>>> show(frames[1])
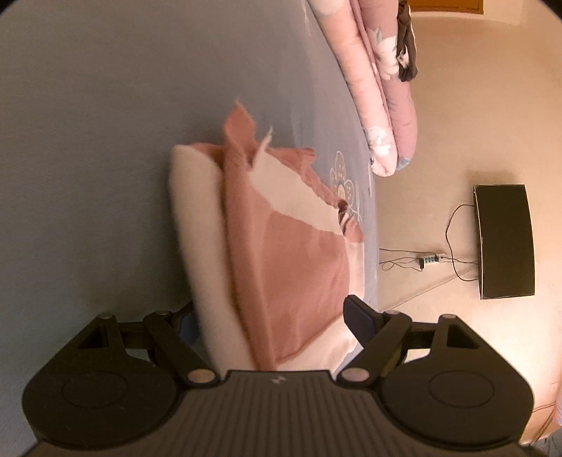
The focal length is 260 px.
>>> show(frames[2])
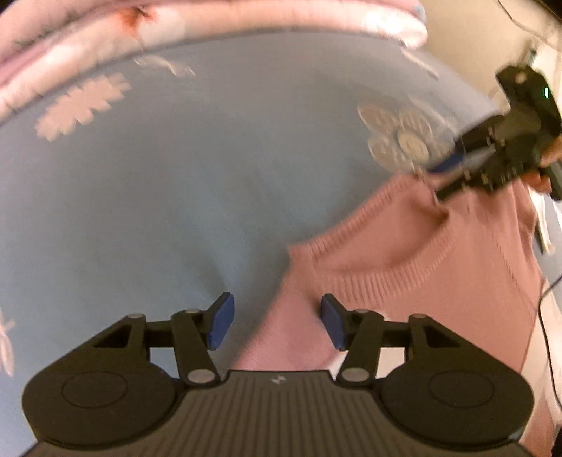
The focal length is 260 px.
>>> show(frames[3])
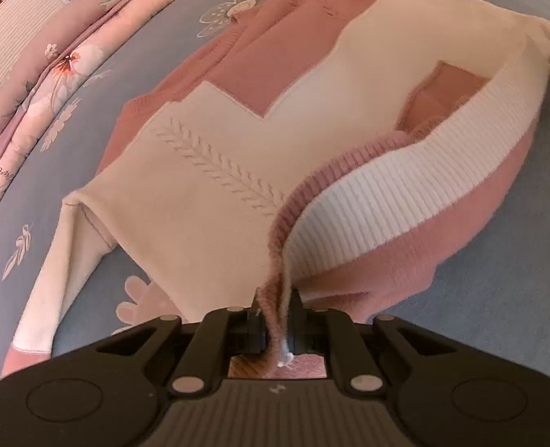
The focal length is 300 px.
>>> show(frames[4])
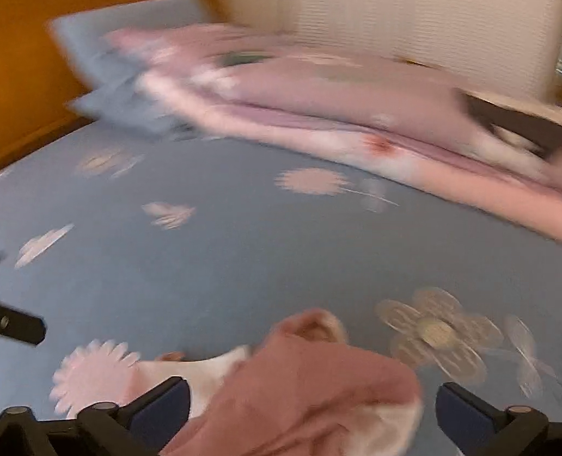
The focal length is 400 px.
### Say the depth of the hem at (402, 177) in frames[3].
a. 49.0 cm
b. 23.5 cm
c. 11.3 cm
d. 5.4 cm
c

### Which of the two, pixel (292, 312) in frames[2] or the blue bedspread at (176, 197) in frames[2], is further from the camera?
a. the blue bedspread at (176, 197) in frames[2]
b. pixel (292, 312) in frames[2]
a

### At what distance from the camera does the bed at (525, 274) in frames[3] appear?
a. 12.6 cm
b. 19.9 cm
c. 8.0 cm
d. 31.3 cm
a

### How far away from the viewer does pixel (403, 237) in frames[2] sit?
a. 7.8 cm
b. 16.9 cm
b

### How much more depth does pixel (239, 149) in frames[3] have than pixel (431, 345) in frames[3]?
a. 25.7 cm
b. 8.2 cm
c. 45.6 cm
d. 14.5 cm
d

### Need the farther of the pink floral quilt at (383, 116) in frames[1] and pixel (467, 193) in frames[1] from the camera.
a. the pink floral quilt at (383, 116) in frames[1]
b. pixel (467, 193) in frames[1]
b

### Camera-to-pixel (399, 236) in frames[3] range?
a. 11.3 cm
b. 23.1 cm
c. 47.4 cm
a

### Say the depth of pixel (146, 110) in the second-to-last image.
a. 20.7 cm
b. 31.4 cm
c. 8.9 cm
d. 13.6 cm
b

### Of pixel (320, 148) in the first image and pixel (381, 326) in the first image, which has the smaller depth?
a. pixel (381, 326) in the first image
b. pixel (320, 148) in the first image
a

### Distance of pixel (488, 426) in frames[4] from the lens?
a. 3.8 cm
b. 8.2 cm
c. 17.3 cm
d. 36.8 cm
b

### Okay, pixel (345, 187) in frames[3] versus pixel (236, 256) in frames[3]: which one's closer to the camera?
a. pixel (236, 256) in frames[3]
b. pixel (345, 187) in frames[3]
b

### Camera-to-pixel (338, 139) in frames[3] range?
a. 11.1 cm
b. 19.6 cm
b

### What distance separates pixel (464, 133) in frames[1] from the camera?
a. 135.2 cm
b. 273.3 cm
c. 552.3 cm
a

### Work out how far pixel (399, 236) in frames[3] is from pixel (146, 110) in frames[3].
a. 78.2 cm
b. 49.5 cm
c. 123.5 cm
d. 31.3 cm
d

